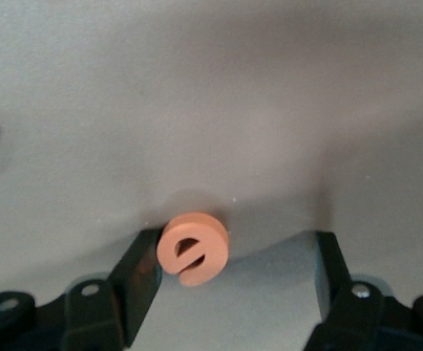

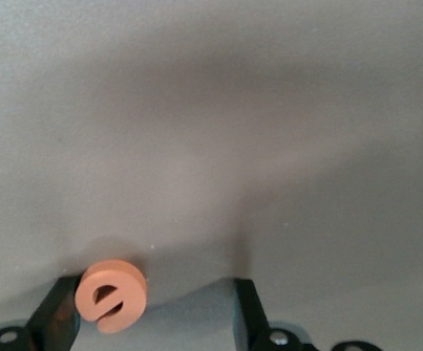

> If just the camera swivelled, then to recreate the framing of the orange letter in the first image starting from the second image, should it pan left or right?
left
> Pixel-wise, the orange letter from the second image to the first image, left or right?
right
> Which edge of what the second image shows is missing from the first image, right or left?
right
